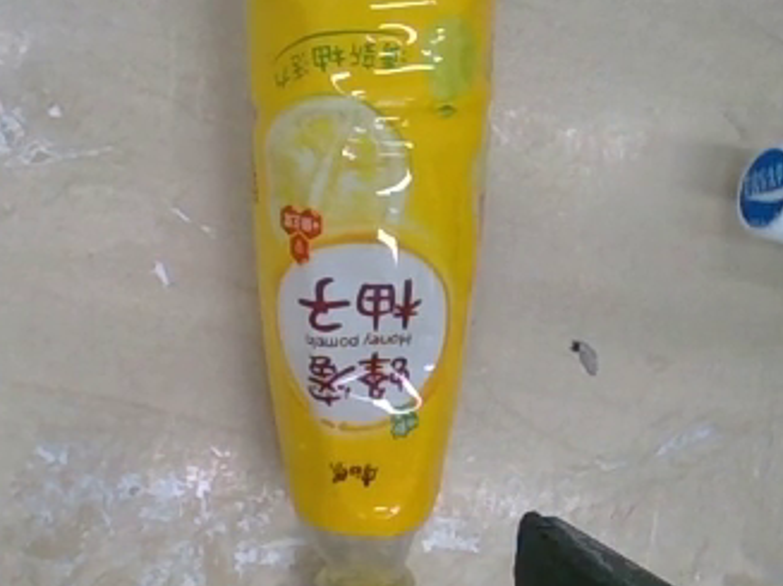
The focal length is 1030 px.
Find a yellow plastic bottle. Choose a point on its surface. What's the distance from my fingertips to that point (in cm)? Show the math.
Where the fingertips would meet: at (212, 537), depth ≈ 14.8 cm
Yellow plastic bottle: at (367, 13), depth ≈ 25.1 cm
Ahead = object depth - fingertip depth = 25.1 - 14.8 = 10.3 cm
Right of the fingertips ≈ 3.2 cm
Down from the fingertips ≈ -11.1 cm
Total distance = √(ahead² + right² + down²) = √(10.3² + 3.2² + (-11.1)²) = 15.5 cm
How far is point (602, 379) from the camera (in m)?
0.355
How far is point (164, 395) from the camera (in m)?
0.335
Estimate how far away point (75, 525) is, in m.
0.340
